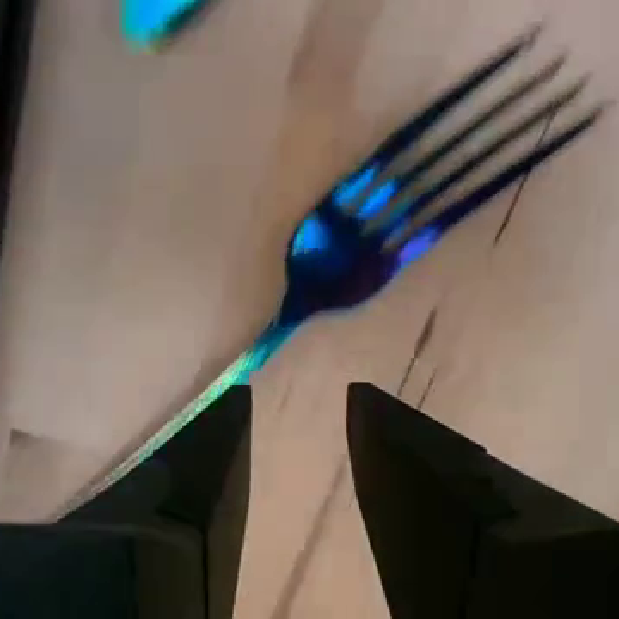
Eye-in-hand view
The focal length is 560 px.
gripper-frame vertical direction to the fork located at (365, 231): Up.
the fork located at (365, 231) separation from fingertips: 43 mm.
